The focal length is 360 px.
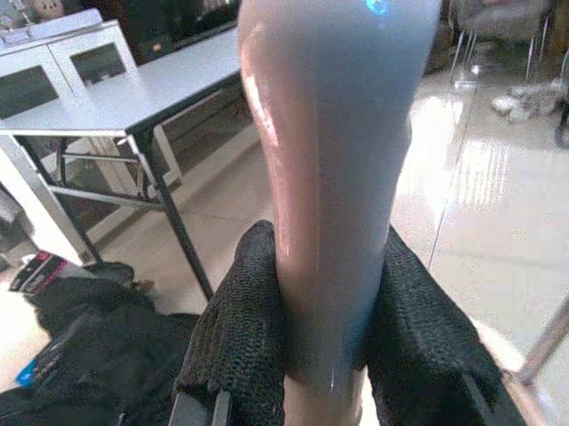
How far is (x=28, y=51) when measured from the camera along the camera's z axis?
1209 millimetres

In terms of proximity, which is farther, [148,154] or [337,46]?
[148,154]

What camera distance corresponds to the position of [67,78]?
132.8 cm

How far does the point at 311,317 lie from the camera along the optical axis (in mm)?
67

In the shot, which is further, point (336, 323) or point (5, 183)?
point (5, 183)

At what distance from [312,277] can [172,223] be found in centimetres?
83.8

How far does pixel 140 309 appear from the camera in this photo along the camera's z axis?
879mm

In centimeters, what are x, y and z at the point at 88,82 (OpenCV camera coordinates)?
(-77.2, -51.4, 139.5)

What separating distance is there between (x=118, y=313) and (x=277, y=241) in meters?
0.926

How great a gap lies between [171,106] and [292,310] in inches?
30.67

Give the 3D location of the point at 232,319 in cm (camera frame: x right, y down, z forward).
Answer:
(-0.9, 1.8, 6.1)

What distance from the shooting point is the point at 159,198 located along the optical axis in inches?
32.12

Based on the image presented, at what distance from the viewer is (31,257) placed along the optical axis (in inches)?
36.55

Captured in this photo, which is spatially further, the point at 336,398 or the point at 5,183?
the point at 5,183

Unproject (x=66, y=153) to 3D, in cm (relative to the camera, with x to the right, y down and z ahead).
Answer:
(-64.0, -17.7, 104.1)

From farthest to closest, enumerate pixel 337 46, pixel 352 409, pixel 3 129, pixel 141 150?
pixel 3 129
pixel 141 150
pixel 352 409
pixel 337 46

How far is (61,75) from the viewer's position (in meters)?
1.311

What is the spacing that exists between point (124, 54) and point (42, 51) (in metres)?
0.320

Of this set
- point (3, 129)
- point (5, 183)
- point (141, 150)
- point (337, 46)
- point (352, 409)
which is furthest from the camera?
point (5, 183)

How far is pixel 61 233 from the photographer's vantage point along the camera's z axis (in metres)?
1.370

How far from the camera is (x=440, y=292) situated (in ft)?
0.227
